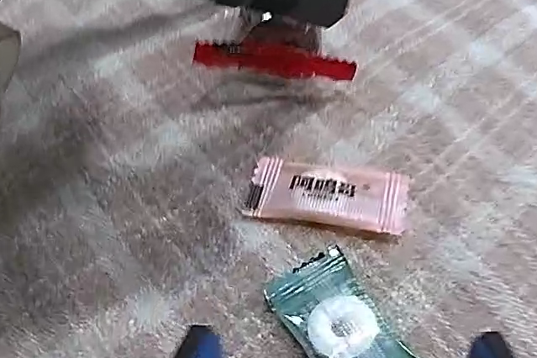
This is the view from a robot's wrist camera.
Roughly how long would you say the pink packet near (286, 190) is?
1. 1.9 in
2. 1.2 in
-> 1
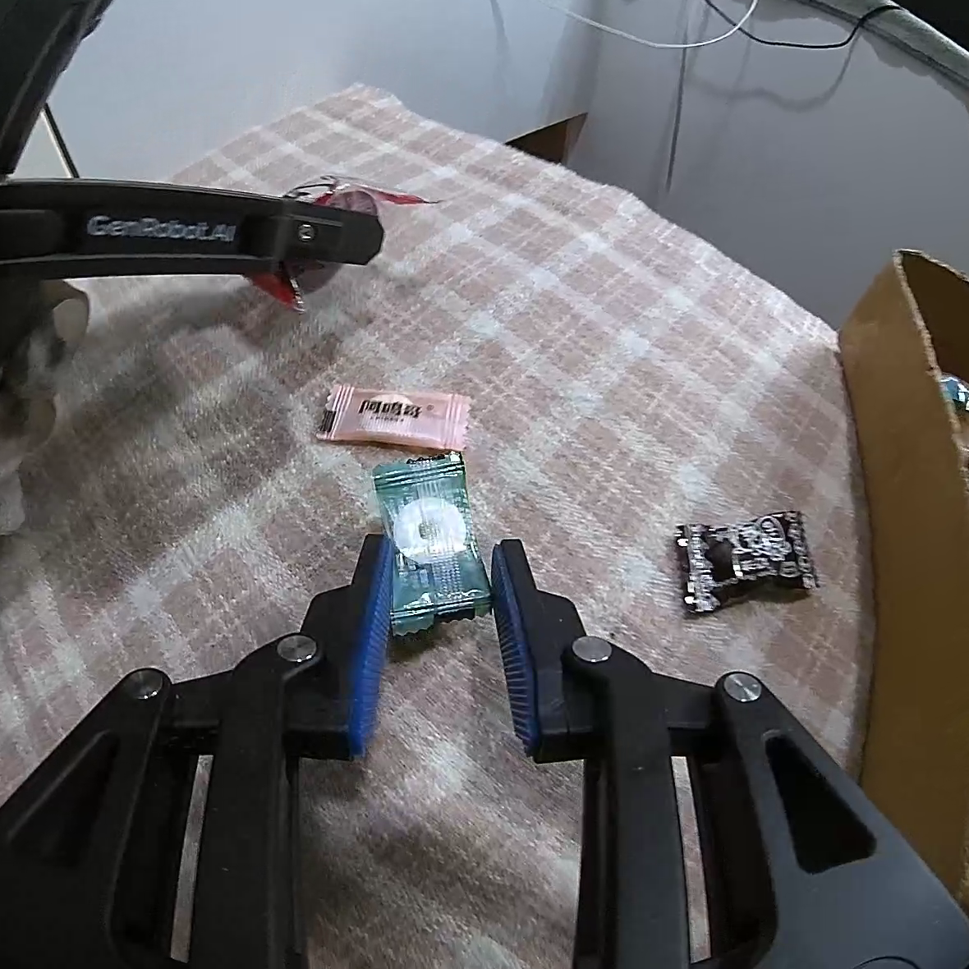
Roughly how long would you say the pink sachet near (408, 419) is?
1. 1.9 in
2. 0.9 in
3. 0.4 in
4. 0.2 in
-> 1
